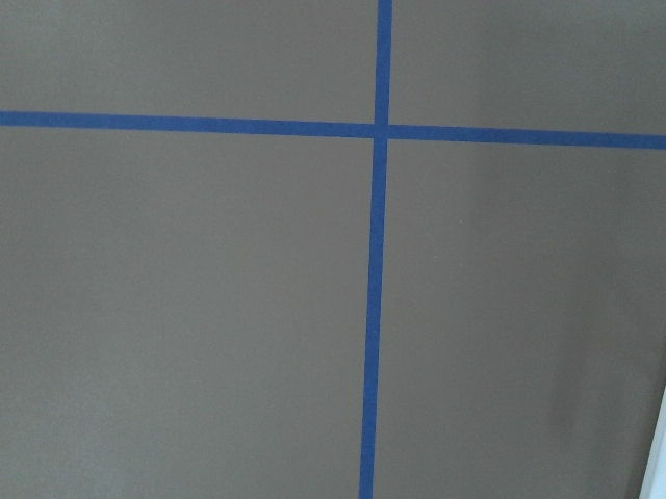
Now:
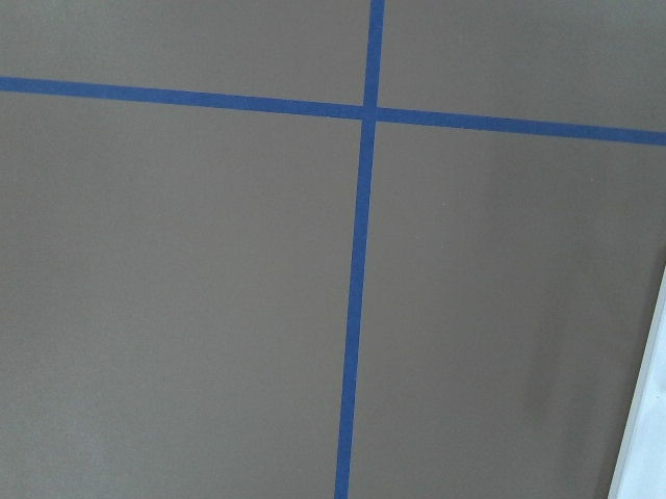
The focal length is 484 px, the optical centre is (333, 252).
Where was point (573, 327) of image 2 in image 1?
[597, 340]
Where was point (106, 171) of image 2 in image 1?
[112, 203]
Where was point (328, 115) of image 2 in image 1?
[338, 135]
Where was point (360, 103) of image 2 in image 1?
[371, 121]
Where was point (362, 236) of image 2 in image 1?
[378, 257]
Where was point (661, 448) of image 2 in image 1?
out of view
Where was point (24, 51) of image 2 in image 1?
[21, 84]
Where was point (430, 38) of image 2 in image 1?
[439, 51]
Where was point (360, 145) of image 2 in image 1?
[372, 164]
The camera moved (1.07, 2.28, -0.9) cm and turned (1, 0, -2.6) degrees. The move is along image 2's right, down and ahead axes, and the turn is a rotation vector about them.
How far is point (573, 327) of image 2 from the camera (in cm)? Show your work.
In image 1: (597, 340)
Lens distortion: small
Without the rotation = (597, 340) rotated by (-1, 0, 2.6) degrees = (593, 361)
Parallax in y = 361 - 327 = 34 px
Pixels from centre = 361 - 252 = 109 px
Depth = (focal length * move down - pixels from centre * move ahead) / parallax = (484 * 2.28 - 109 * (-0.9)) / 34 = (1103.52 - (-98.1)) / 34 = 1201.62 / 34 = 35.3 cm
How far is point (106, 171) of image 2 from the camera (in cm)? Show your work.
In image 1: (112, 203)
Lens distortion: small
Without the rotation = (112, 203) rotated by (-1, 0, 2.6) degrees = (115, 202)
Parallax in y = 202 - 171 = 31 px
Pixels from centre = 202 - 252 = -50 px
Depth = (focal length * move down - pixels from centre * move ahead) / parallax = (484 * 2.28 - (-50) * (-0.9)) / 31 = (1103.52 - 45) / 31 = 1058.52 / 31 = 34.1 cm
